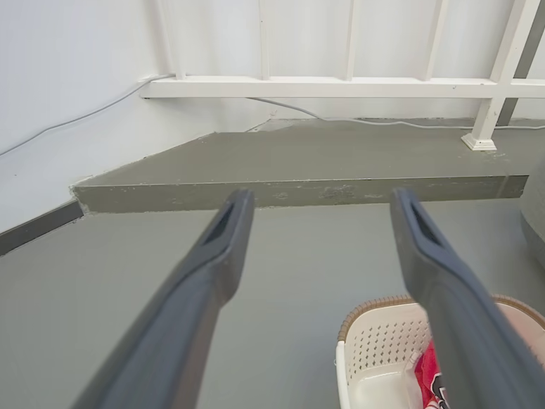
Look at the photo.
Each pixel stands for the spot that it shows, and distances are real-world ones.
1. Tell me the distance between point (380,48) and point (389,89).
About 240 mm.
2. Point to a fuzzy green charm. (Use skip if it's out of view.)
skip
3. Where along the depth axis is point (82,262), counting from the camera?
About 718 mm.
